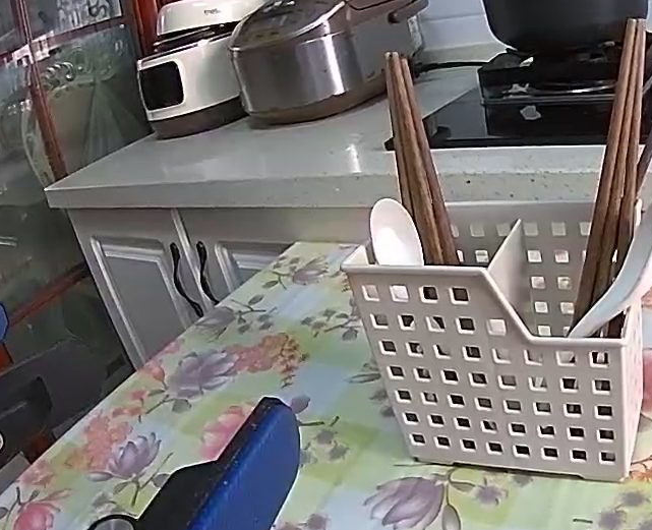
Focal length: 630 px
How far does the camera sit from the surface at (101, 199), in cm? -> 103.9 cm
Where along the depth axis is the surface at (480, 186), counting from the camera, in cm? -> 58.2 cm
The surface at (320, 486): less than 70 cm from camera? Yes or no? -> yes
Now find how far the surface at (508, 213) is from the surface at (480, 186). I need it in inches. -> 9.1 in
